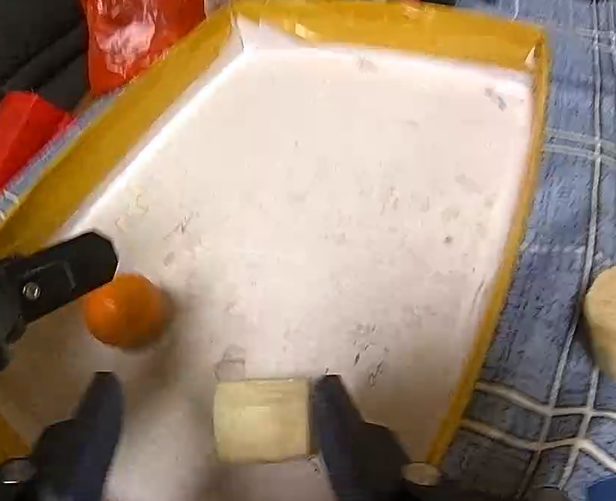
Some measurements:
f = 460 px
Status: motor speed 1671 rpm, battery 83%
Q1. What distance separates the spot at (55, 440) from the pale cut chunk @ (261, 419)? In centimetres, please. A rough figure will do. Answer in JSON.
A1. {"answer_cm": 7}

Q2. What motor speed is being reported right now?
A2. 1671 rpm

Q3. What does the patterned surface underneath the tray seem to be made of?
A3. It seems to be made of woven fabric.

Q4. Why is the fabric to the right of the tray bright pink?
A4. It isn't pink; it's blue.

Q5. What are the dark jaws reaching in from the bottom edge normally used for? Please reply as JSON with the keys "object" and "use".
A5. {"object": "gripper jaws", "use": "grasping and holding things"}

